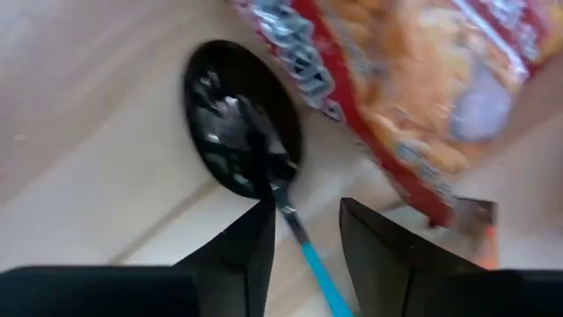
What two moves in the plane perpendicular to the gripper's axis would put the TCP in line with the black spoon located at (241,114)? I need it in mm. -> The sideways and vertical offset from the gripper's axis to the black spoon located at (241,114) is 26 mm to the left and 33 mm up.
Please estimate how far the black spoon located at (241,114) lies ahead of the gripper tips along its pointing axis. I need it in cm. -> Moving straight along its axis, the tool tip reaches the level of the black spoon located at (241,114) after 1.4 cm.
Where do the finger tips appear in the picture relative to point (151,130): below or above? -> In the picture, the finger tips are below point (151,130).
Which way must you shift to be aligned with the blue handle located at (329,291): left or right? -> Compared with the jaws, the blue handle located at (329,291) is off to the right.
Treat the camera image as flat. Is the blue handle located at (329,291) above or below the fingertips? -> The blue handle located at (329,291) appears below the fingertips in the camera image.
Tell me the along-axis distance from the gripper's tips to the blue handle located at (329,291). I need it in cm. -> Moving straight along its axis, the tool tip reaches the level of the blue handle located at (329,291) after 1.2 cm.
